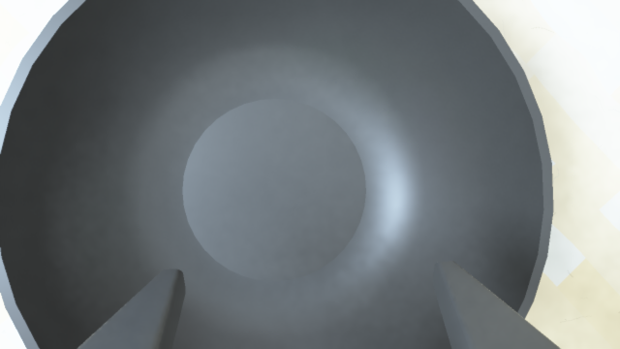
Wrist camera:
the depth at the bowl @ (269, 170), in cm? I'd say 21.0 cm.
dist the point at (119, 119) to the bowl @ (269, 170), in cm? Best guess: 5.3 cm.
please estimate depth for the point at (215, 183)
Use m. That's 0.208 m.
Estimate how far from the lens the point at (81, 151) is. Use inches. Somewhere near 7.2 in.
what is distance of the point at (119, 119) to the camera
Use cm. The camera is 19.1 cm from the point at (119, 119).
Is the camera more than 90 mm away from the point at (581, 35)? yes
